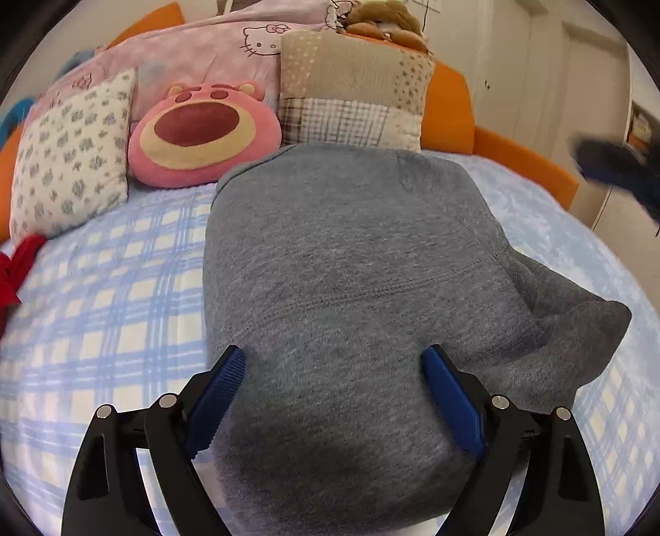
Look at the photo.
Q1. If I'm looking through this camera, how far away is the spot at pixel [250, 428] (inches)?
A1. 3.6 inches.

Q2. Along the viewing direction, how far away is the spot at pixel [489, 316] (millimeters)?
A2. The camera is 130 millimeters from the spot at pixel [489, 316].

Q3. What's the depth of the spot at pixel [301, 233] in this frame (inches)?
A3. I'd say 6.2 inches.

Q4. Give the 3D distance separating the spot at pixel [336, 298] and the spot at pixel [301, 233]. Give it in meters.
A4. Around 0.053 meters, point to point.

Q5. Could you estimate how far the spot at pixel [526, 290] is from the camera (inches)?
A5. Depth: 6.0 inches.

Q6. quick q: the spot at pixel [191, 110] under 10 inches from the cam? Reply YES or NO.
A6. NO

